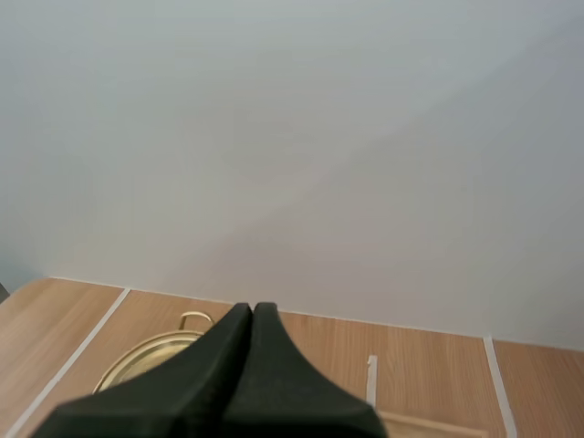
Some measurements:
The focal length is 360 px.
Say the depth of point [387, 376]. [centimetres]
Point [387, 376] has a depth from the camera of 48.3 centimetres.
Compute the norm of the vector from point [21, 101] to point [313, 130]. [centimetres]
Straight-line distance, point [21, 101] to point [313, 130]: 39.2 centimetres.
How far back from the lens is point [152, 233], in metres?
The range from the camera to point [152, 233] is 0.556 metres.
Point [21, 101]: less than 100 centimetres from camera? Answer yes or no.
yes
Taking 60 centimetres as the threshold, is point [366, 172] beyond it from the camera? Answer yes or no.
no
